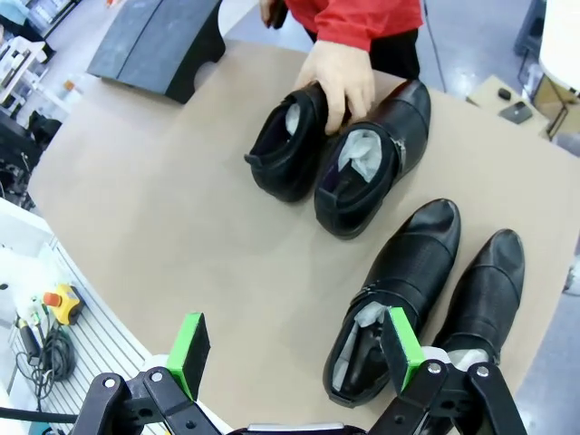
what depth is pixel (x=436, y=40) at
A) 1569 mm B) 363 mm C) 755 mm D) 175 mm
A

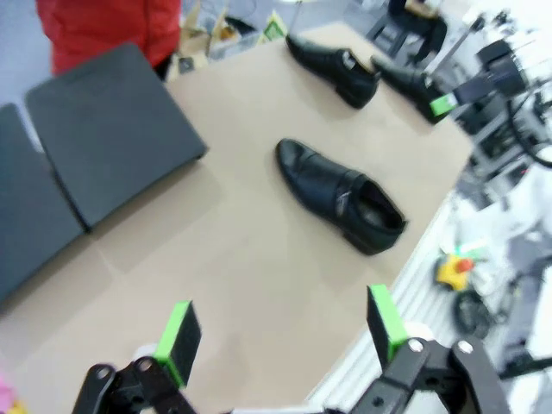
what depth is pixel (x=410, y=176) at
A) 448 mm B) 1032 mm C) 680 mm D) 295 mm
C

